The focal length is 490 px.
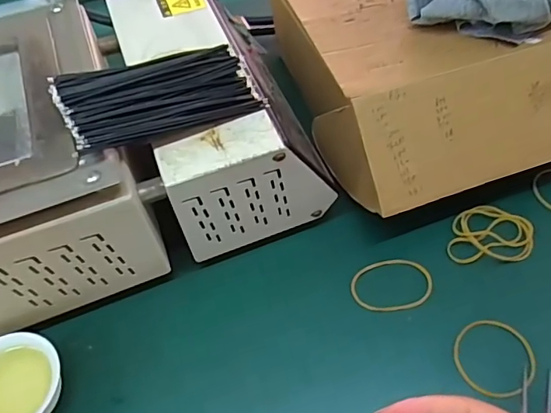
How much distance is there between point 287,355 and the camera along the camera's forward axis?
0.29 metres

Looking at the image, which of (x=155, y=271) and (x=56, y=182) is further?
(x=155, y=271)

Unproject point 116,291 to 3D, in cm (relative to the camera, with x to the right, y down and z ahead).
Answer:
(-9.7, 5.2, 30.8)

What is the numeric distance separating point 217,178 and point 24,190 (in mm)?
93

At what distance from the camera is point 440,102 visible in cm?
30.0

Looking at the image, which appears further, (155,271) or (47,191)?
(155,271)

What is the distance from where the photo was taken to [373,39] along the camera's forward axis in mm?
325

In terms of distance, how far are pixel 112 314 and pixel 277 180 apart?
0.14 metres

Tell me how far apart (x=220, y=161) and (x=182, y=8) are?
0.14 meters

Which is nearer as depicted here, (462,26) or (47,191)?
(47,191)

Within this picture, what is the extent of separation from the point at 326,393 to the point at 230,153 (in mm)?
147

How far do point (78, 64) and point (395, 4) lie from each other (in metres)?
0.22

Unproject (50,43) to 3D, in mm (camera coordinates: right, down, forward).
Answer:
(-140, -102, 308)

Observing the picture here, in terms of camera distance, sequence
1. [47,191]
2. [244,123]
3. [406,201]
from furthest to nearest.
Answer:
1. [406,201]
2. [244,123]
3. [47,191]

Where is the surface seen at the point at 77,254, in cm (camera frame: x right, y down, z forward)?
(-10.5, 2.5, 26.8)

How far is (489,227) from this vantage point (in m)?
0.33

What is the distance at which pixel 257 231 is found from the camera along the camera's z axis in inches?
12.47

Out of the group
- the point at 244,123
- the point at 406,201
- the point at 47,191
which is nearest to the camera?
the point at 47,191

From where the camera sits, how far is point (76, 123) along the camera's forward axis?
247 mm

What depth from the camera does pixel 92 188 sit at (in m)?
0.24

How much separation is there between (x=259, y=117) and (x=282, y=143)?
0.02 meters

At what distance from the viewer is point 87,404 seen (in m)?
0.29

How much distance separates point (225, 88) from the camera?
0.28 meters
